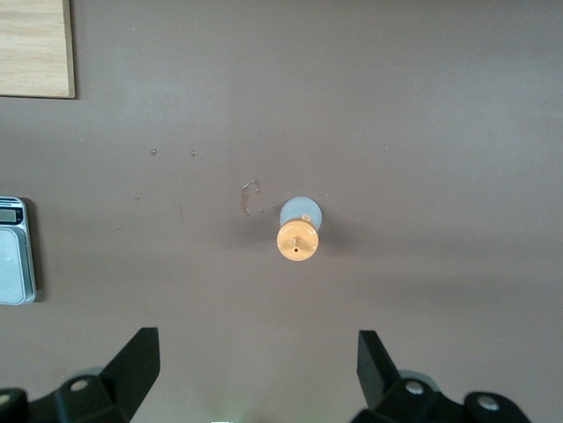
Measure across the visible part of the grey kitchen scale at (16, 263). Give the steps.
Actual span ~ 19.5 cm
Edge pixels: (18, 198), (18, 304)
Span in the image = 304 - 198 = 106 px
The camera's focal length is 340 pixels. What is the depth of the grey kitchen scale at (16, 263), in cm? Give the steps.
Distance from the camera = focal length * actual span / span in the image = 340 * 19.5 / 106 = 62.5 cm
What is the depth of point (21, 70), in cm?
56.1
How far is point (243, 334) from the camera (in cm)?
64.0
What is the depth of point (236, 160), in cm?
58.0
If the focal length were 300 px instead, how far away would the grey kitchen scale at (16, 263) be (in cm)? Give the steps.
Distance from the camera = focal length * actual span / span in the image = 300 * 19.5 / 106 = 55.2 cm
